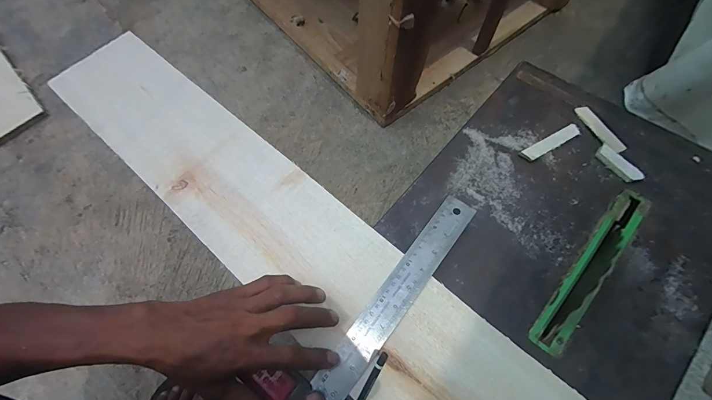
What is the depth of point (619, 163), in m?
0.413
